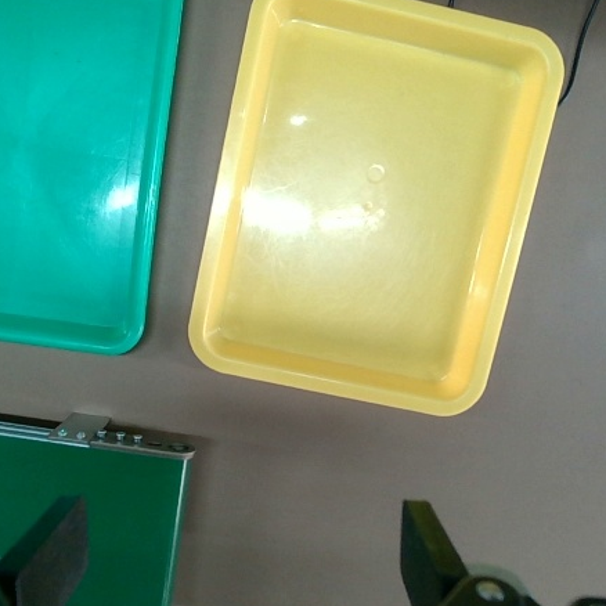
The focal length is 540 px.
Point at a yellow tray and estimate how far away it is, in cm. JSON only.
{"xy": [389, 121], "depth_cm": 46.8}
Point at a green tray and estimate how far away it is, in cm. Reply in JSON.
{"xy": [11, 100], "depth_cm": 45.6}
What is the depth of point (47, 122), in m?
0.46
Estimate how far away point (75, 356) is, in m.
0.48
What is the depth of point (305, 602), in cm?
51.7
